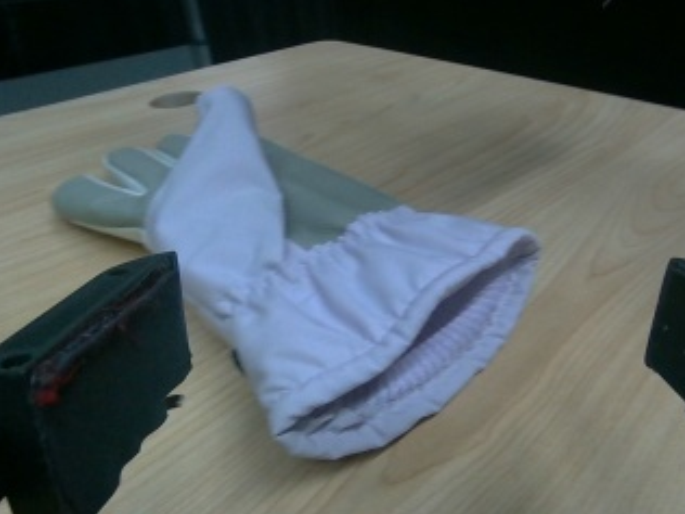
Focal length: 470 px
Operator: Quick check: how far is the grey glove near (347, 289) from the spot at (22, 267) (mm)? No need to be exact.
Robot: The spot at (22, 267) lies at a distance from the grey glove near (347, 289) of about 173 mm.
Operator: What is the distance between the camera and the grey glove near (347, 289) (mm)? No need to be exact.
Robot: From the lens, the grey glove near (347, 289) is about 155 mm away.
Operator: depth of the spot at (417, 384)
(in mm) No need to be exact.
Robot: Seen from the camera, the spot at (417, 384) lies at a depth of 150 mm.
